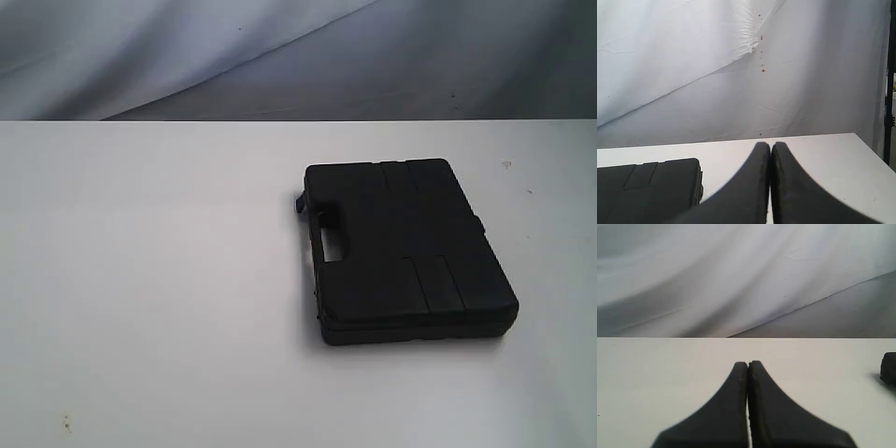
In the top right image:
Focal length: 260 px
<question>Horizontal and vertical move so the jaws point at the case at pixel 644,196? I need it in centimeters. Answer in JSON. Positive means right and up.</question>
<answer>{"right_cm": -18.3, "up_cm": -20.1}</answer>
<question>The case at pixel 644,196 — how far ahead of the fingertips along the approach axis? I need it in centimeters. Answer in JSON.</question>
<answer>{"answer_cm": 22.6}</answer>
